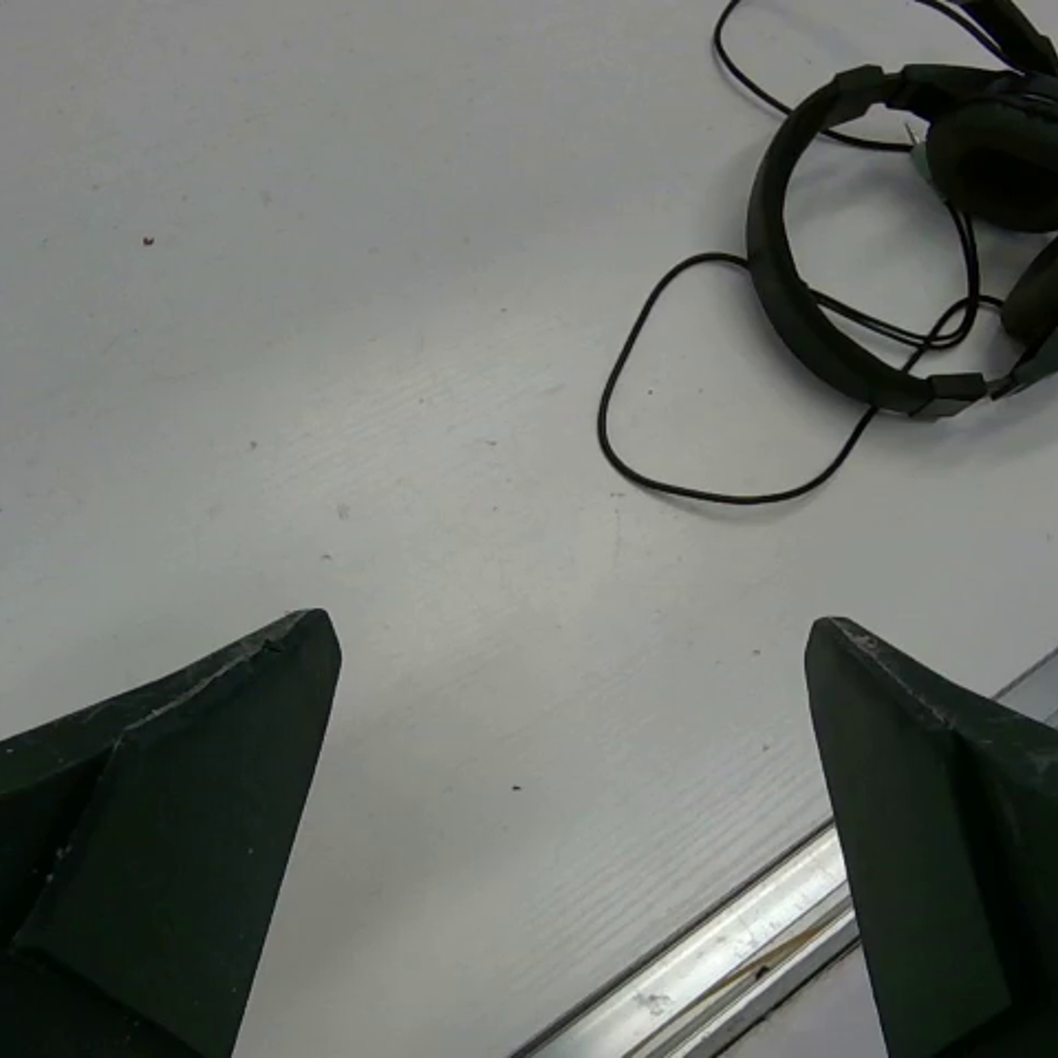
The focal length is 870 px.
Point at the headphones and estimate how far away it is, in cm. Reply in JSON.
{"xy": [1028, 148], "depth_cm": 37.9}
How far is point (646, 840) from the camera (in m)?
0.326
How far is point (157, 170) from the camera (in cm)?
37.3
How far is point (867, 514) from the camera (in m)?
0.382
